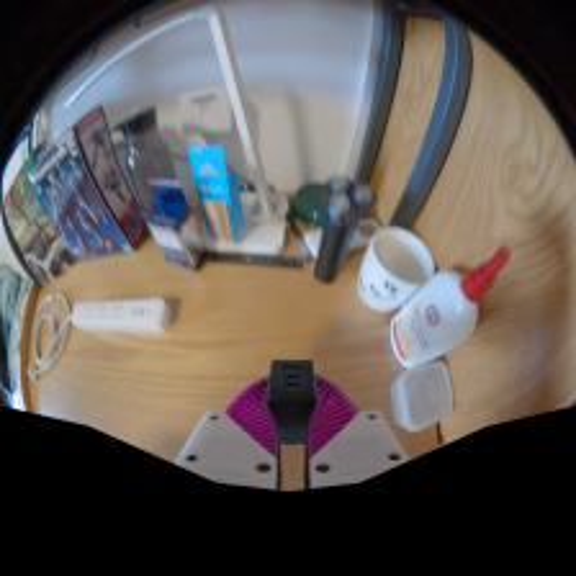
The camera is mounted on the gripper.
From the viewpoint of this photo, pixel (402, 225) is 30.3 centimeters away.
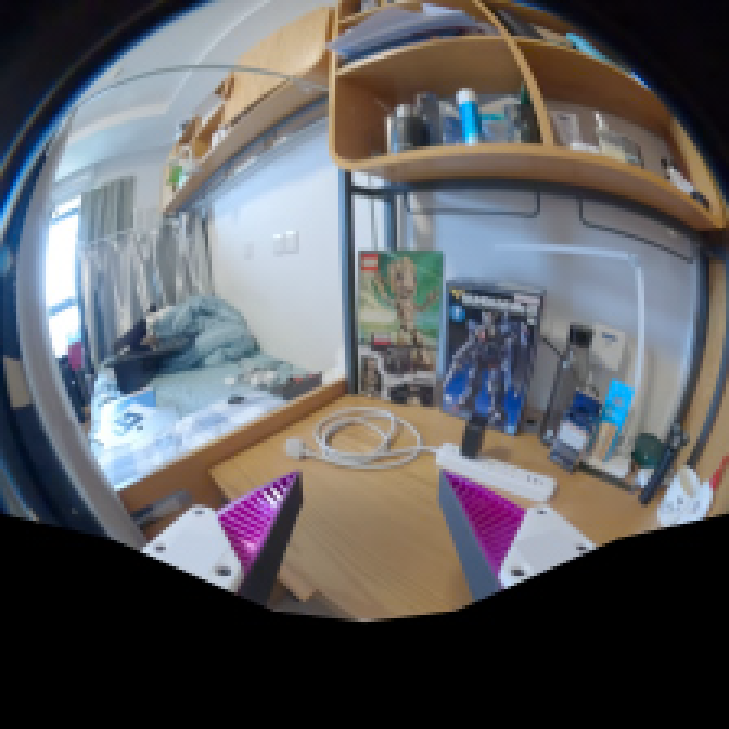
From the viewpoint of this photo, pixel (545, 327) is 57.3 centimeters away.
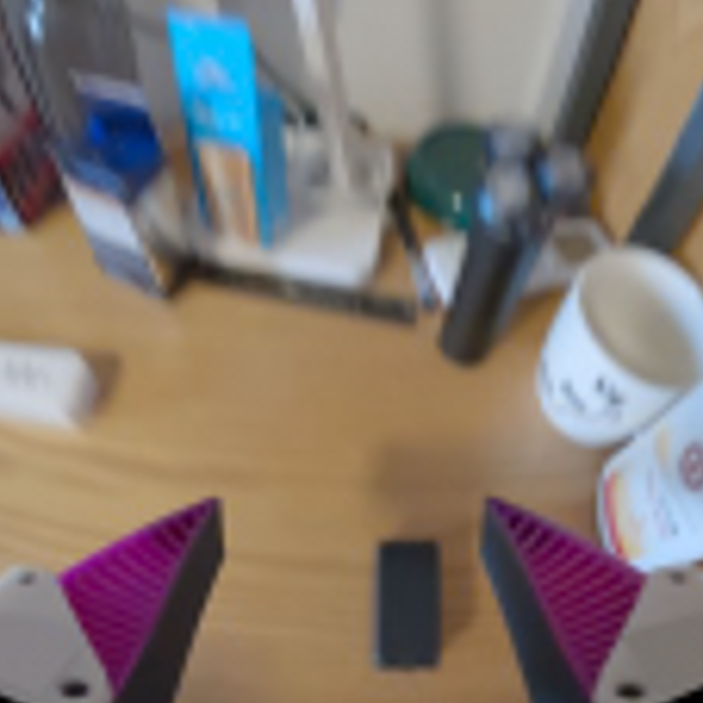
From the viewpoint of this photo, pixel (46, 251) is 38.4 centimeters away.
